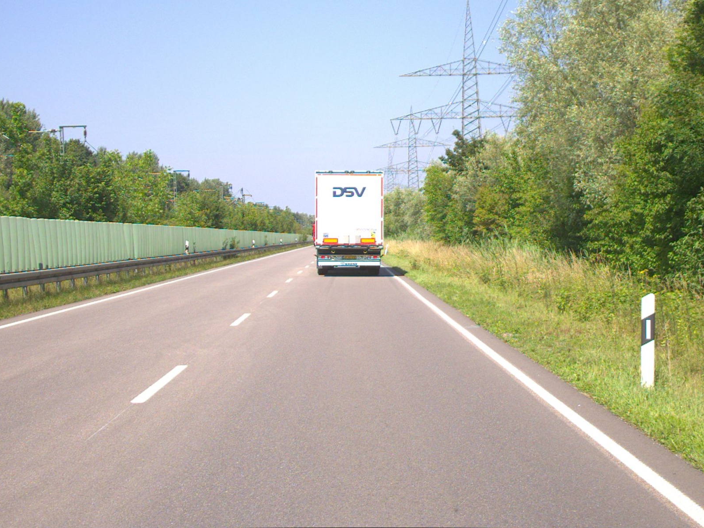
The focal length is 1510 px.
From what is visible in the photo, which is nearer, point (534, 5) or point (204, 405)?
point (204, 405)

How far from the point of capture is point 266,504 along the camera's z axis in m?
8.71

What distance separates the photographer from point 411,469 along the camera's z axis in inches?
397

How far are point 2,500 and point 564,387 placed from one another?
307 inches

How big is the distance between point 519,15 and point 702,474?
36.4 m

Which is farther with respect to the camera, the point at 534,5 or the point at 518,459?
the point at 534,5

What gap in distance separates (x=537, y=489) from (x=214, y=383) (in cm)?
707

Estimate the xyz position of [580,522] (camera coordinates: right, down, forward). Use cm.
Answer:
(123, 138, 814)

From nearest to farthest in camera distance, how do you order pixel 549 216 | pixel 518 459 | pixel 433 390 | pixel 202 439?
pixel 518 459, pixel 202 439, pixel 433 390, pixel 549 216

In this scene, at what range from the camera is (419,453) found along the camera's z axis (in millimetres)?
10656

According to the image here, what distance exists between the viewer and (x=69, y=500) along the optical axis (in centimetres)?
862

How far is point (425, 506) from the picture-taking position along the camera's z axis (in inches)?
341

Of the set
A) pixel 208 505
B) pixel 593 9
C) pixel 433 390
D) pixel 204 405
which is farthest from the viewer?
pixel 593 9

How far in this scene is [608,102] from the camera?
43.8 metres

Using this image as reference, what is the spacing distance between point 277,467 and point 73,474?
52.5 inches

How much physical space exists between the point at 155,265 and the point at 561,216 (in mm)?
14689

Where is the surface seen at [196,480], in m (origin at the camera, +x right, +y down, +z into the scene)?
(-0.99, 1.36, 9.57)

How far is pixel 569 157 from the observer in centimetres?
5088

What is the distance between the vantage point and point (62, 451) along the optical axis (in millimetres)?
10788

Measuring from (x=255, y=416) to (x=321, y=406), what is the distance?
38.7 inches

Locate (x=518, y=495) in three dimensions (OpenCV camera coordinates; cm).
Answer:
(100, 138, 906)

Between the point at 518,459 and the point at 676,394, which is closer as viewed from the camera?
the point at 518,459

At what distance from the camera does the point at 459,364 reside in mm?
18117
